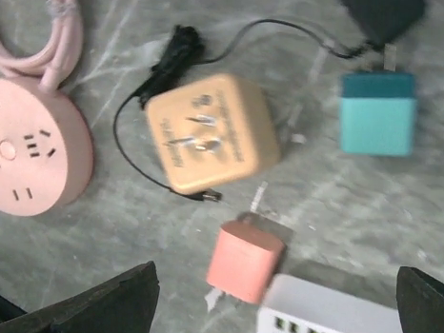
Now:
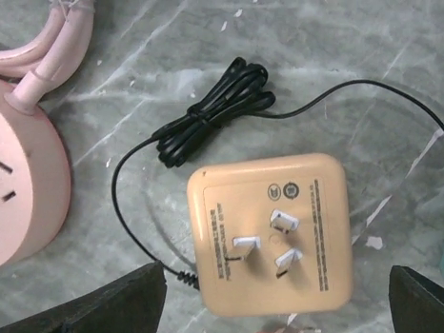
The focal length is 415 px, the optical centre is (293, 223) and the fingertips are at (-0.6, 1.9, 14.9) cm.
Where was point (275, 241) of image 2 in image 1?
[202, 135]
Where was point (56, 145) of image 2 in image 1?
[76, 114]
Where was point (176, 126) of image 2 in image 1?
[146, 82]
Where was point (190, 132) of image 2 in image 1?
[155, 84]
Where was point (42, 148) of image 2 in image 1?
[66, 117]
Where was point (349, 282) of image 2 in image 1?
[255, 152]
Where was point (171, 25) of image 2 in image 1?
[132, 13]
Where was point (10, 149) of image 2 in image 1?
[45, 120]
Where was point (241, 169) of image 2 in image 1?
[173, 94]
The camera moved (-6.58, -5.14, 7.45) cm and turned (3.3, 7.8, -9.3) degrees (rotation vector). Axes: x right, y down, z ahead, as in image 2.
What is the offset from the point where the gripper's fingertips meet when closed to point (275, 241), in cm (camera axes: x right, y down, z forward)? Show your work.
In image 1: (202, 135)
Lens distortion: small
Corrected for the turn = (202, 135) rotated by (-3.3, -7.8, 9.3) degrees = (156, 138)
Disparity in x = 156 − 275 = -119 px
Pixels from centre = 156 − 293 = -137 px
Depth = (focal length × move right − pixels from centre × move ahead) ÷ disparity = (415 × (-6.58) − (-137) × 7.45) ÷ (-119) = (-2730.7 − (-1020.65)) ÷ (-119) = -1710.05 ÷ (-119) = 14.4 cm
Right of the camera = (x − centre x) × depth ÷ focal length = (275 − 293) × 14.4 ÷ 415 = -0.6 cm
Down from the camera = (y − centre y) × depth ÷ focal length = (241 − 223) × 14.4 ÷ 415 = 0.6 cm
Offset = (right, down, depth) − fingertips = (-0.6, 0.6, 14.4) − (-0.6, 1.9, 14.9) = (0.0, -1.3, -0.5) cm
Between the fingers? maybe
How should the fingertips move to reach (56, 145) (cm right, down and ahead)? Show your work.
In image 1: (76, 114)
Lens distortion: small
Corrected for the turn = (76, 114) rotated by (-3.3, -7.8, 9.3) degrees = (24, 91)
Disparity in y = 91 − 145 = -54 px
Pixels from centre = 91 − 223 = -132 px
Depth = (focal length × move down − pixels from centre × move ahead) ÷ disparity = (415 × (-5.14) − (-132) × 7.45) ÷ (-54) = (-2133.1 − (-983.4)) ÷ (-54) = -1149.7 ÷ (-54) = 21.3 cm
Right of the camera ≈ -12.3 cm
Down from the camera ≈ -4.1 cm
Offset = (right, down, depth) − fingertips = (-12.3, -4.1, 21.3) − (-0.6, 1.9, 14.9) = (-11.7, -6.0, 6.4) cm
Between the fingers? no
